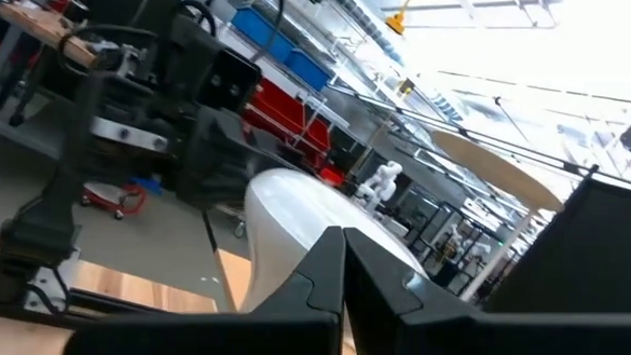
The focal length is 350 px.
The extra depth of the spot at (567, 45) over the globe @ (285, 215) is 2.65 m.
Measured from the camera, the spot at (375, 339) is 0.07 m away.
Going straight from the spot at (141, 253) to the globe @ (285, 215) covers 2.35 m.
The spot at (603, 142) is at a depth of 3.42 m.
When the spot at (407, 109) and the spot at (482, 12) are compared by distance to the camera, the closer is the spot at (482, 12).
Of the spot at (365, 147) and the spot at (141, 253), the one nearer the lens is the spot at (141, 253).
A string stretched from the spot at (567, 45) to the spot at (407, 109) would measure 2.08 m.
